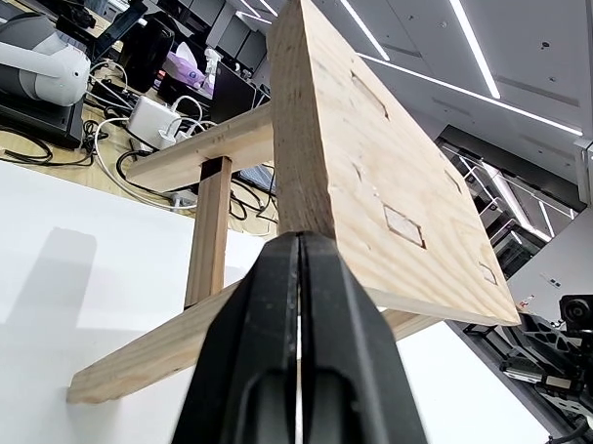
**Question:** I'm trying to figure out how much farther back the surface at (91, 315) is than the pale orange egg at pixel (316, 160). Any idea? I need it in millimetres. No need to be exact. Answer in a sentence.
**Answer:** No pale orange egg in view, so I can't say.

**Question:** Does the photo show a crossbar? True or false?
**Answer:** true

